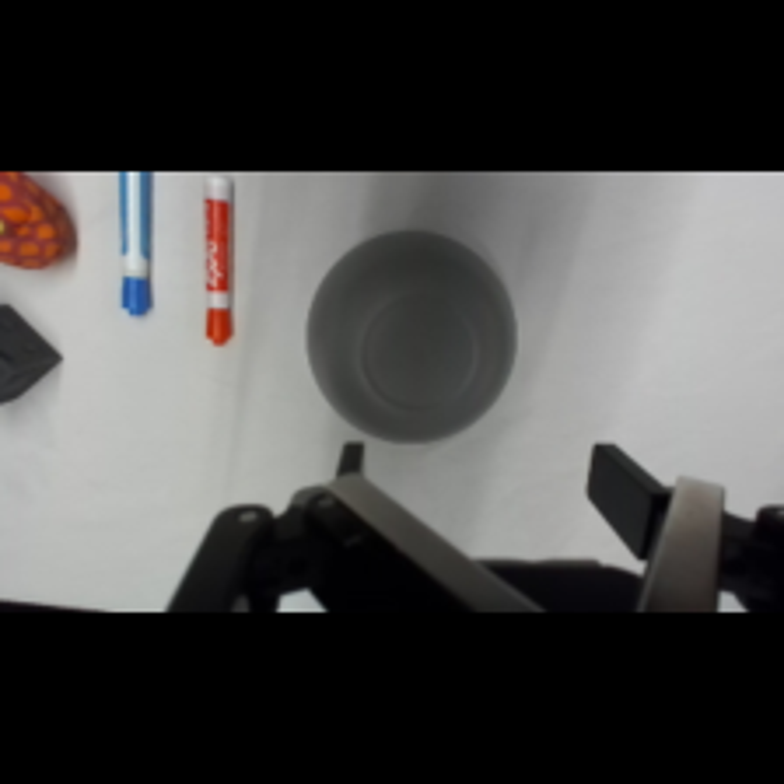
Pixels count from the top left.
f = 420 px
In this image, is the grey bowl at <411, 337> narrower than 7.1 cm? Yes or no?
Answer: No.
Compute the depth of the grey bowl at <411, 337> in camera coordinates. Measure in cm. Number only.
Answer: 29.6
